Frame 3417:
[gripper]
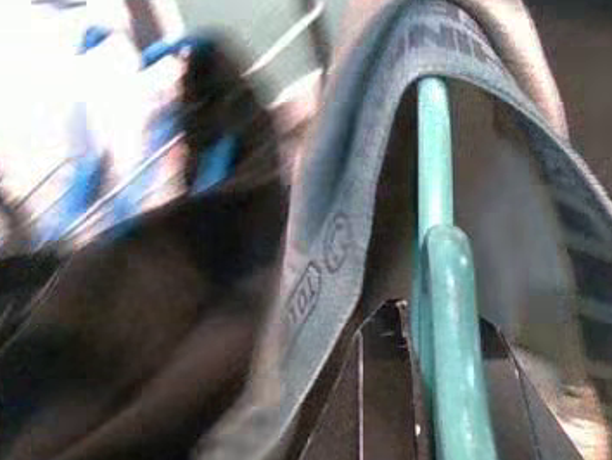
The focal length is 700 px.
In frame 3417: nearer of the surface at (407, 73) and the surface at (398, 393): the surface at (398, 393)
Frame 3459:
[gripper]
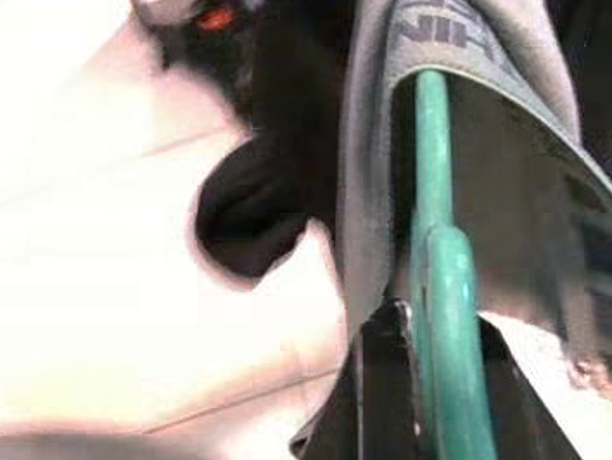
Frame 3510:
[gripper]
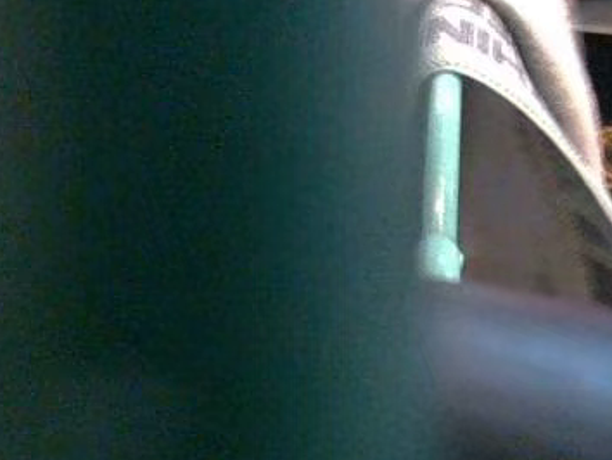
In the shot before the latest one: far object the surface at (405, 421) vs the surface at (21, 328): the surface at (21, 328)
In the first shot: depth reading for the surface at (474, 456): 6.5 cm
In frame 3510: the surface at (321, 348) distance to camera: 6.7 cm
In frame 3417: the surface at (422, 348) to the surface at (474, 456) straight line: 1.7 cm
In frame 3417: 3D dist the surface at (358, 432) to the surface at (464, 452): 1.0 cm
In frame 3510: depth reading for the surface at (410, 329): 7.0 cm
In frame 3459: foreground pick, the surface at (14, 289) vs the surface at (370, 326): the surface at (370, 326)
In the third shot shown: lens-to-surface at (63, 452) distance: 6.3 cm
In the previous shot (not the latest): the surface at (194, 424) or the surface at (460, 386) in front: the surface at (460, 386)
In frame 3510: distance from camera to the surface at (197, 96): 6.6 cm
